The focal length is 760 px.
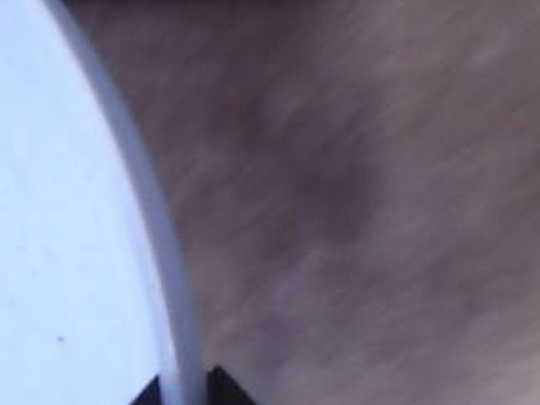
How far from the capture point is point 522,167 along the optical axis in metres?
0.178

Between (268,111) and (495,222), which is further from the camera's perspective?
(268,111)

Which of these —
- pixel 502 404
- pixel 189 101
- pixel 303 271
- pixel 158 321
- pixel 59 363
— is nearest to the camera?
pixel 158 321

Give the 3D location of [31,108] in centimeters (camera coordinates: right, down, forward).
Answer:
(-4.2, -1.7, 13.2)

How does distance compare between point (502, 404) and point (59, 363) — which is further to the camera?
point (502, 404)

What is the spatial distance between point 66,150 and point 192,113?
0.098 m

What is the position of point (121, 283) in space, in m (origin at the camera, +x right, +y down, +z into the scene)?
(-0.025, 0.014, 0.125)

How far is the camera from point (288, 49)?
21.0 centimetres

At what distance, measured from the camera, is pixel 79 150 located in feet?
0.412

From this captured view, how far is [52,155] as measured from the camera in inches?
5.16

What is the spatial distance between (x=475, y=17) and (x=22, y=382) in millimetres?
131

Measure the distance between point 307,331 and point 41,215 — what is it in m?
0.089

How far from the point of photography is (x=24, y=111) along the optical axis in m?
0.134

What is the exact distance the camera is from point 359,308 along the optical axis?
19.5 centimetres

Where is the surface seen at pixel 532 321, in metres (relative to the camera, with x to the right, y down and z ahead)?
(0.057, 0.026, 0.175)

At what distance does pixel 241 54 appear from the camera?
0.217 meters

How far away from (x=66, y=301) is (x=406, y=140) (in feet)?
0.314

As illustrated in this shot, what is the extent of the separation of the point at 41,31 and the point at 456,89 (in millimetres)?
118

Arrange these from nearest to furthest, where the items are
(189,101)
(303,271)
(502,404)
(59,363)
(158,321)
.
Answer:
(158,321) < (59,363) < (502,404) < (303,271) < (189,101)

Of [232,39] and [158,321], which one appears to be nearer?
[158,321]

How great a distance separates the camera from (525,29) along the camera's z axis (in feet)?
0.591

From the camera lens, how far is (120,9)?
0.790ft

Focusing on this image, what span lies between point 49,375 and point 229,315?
0.078 meters
